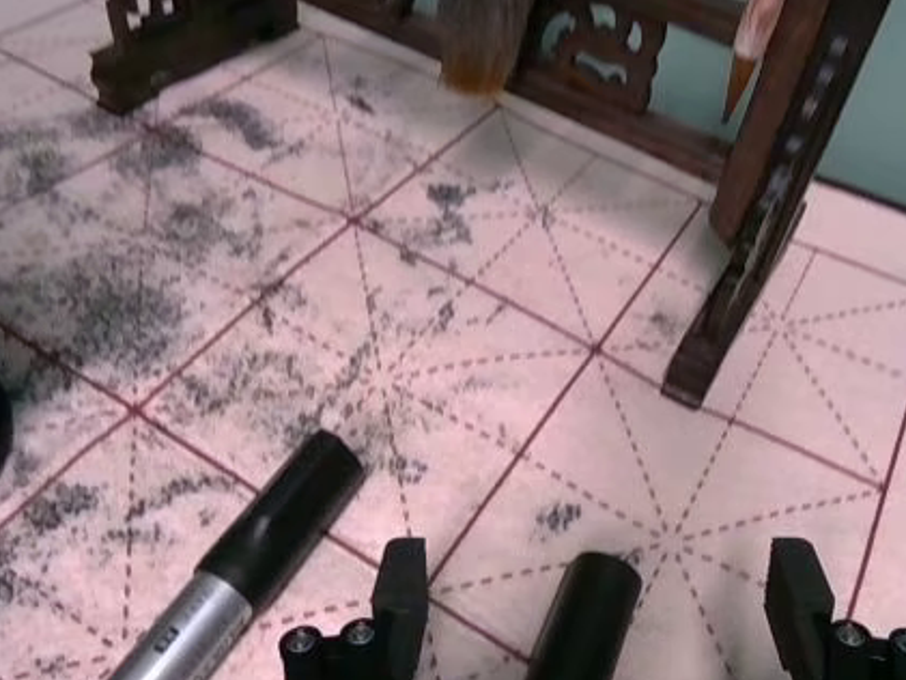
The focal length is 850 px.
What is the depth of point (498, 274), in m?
0.30
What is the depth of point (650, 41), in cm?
25.8
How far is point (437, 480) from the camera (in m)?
0.24
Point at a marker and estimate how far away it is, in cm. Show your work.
Position in the image: (250, 564)
Edge pixels: (160, 617), (219, 664)
Span in the image = √((219 - 160)² + (664 - 617)²) = 75 px
Real span ≈ 1.7 cm
Distance from the camera = focal length · real span / span in the image = 850 · 1.7 / 75 = 19.3 cm
